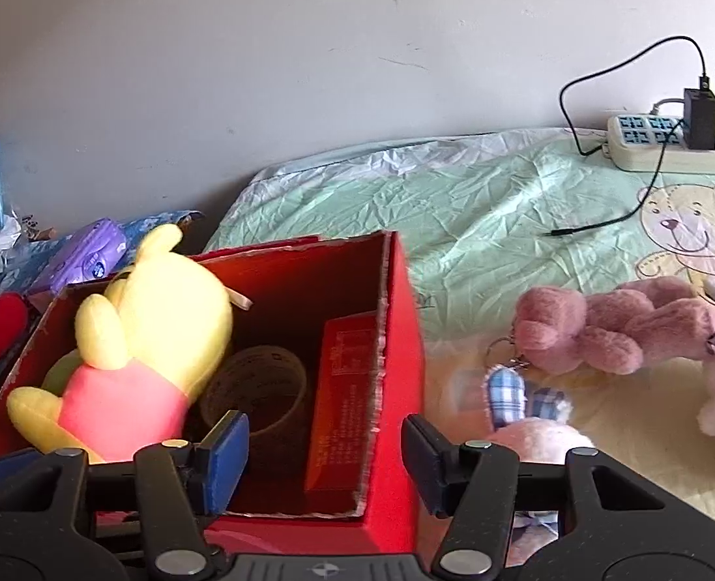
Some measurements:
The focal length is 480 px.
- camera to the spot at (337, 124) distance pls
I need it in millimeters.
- Roughly 658 mm.
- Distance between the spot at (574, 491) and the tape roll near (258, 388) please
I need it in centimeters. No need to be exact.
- Roughly 31 cm.
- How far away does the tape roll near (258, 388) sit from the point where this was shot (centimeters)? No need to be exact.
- Roughly 36 cm.
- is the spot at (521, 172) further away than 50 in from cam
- No.
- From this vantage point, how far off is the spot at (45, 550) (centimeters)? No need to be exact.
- Roughly 5 cm.
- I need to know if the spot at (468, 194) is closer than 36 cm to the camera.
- No.
